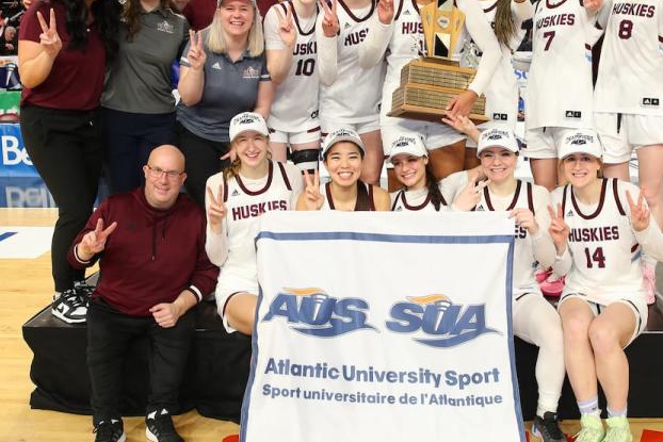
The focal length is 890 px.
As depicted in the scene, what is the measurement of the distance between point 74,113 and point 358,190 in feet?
4.86

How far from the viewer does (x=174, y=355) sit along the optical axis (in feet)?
13.9

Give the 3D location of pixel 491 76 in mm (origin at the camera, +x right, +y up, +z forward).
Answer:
(838, 758, 4636)

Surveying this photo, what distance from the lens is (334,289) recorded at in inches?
150

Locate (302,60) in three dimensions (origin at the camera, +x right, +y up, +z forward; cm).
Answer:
(-15, 85, 477)

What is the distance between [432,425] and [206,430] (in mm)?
1300

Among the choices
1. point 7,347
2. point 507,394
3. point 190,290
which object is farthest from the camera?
point 7,347

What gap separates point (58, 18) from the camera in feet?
14.7

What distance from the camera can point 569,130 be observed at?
4563mm

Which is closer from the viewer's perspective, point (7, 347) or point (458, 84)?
point (458, 84)

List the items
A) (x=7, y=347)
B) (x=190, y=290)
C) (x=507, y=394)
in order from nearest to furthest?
(x=507, y=394) < (x=190, y=290) < (x=7, y=347)

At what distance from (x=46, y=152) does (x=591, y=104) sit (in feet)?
9.09

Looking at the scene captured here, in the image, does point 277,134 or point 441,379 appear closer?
point 441,379

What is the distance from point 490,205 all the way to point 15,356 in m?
3.01

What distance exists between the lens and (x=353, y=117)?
4.80m

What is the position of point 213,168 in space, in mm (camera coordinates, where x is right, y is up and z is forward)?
(-631, 281, 4873)

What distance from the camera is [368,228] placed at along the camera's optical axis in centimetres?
384

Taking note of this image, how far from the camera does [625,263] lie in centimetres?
410

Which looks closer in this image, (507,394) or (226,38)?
(507,394)

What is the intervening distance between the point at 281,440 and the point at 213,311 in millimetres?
1226

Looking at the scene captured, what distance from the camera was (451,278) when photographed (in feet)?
12.5

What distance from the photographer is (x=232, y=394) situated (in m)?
4.46

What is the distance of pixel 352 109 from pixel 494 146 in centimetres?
96
